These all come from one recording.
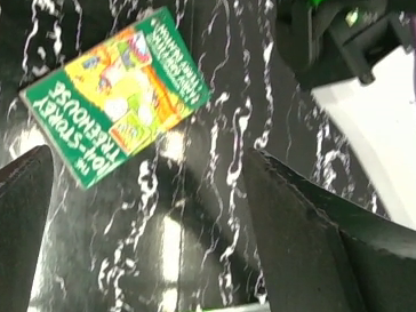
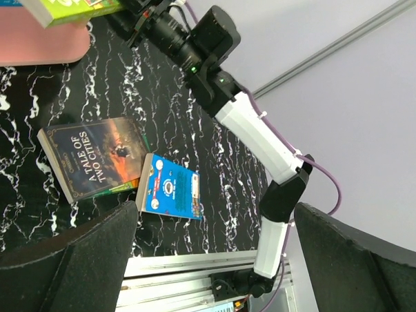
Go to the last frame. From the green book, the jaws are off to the right as seen in the photo.
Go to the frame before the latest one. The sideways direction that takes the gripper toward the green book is left.
